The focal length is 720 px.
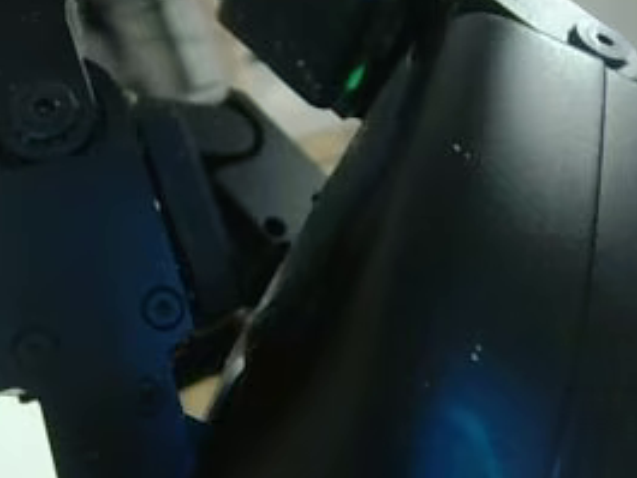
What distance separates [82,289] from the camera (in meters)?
0.07

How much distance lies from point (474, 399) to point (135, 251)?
3.6 cm

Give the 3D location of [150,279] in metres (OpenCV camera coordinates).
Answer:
(-0.017, 0.004, 0.074)

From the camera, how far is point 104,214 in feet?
0.24

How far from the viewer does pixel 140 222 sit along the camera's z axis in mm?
75

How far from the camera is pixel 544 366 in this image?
62 millimetres

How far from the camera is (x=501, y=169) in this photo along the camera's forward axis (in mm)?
68

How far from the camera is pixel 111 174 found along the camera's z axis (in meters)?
0.07

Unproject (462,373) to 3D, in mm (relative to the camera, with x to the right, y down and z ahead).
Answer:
(11, 10, 60)

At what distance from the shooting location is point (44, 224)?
7.2 cm

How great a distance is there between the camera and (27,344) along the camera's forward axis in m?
0.07

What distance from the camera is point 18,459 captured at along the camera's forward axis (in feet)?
1.72

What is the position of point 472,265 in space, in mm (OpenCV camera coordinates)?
(13, 2, 63)
